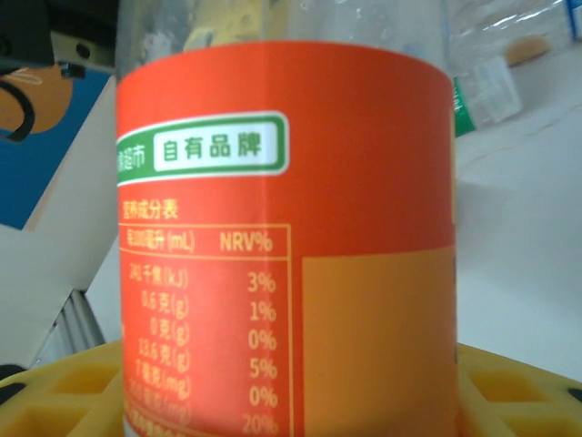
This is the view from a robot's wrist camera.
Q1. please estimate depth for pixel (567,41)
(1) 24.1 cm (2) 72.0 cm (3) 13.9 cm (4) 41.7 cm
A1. 1

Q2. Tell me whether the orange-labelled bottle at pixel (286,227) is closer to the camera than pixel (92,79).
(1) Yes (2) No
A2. 1

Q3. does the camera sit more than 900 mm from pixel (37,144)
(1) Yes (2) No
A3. 2

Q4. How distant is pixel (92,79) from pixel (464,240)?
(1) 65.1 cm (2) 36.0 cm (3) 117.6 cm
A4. 1

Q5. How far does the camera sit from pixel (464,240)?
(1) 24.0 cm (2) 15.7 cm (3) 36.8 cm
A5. 1

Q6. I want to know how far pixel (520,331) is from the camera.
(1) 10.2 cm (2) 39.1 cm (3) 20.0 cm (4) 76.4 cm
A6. 3

